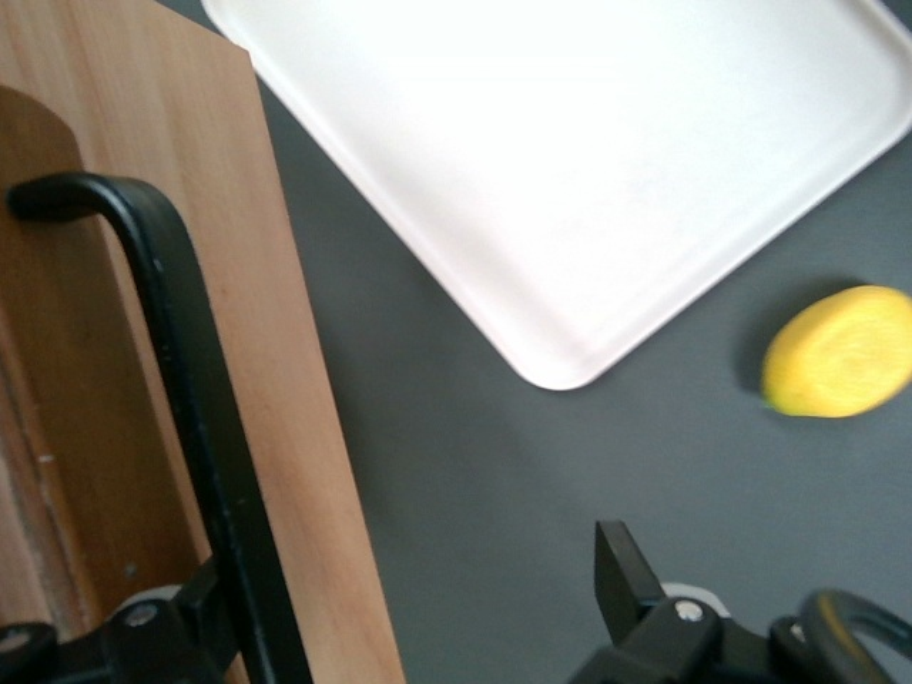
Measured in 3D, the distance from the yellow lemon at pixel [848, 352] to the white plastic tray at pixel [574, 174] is 17.8 cm.
